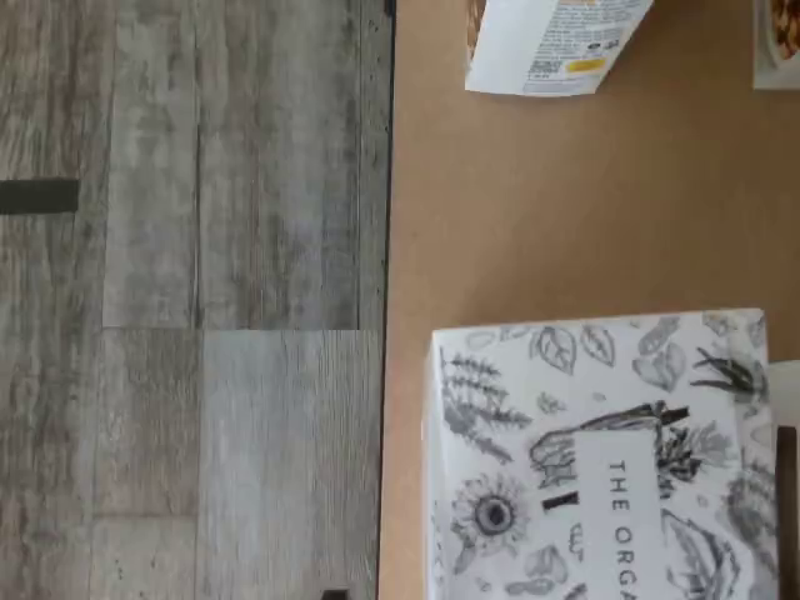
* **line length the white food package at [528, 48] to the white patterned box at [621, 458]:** 193 mm.
